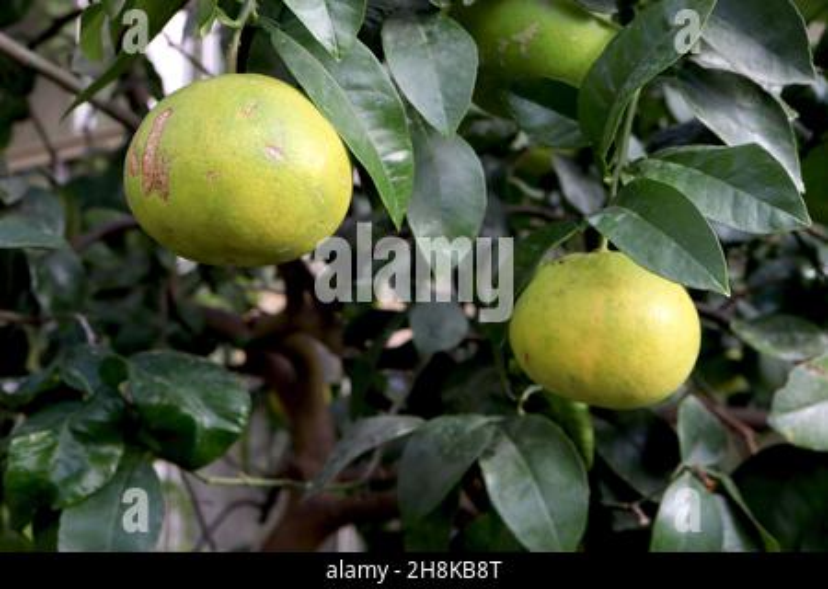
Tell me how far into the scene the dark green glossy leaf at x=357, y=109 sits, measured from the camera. About 78.2 cm.
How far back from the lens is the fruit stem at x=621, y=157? About 87.0 cm.
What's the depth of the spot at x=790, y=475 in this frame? About 109.8 cm.
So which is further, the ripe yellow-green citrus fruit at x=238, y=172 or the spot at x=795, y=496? The spot at x=795, y=496.
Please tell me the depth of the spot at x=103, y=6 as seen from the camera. About 84.0 cm.
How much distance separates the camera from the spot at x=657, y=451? About 114.2 cm.
